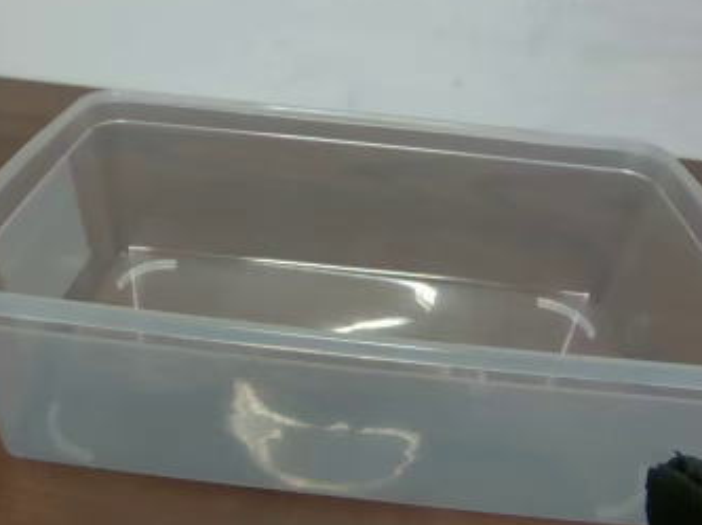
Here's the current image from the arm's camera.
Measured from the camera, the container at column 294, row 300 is 39.9 cm away.
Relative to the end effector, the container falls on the left.
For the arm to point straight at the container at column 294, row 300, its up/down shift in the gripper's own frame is 12.9 cm down.
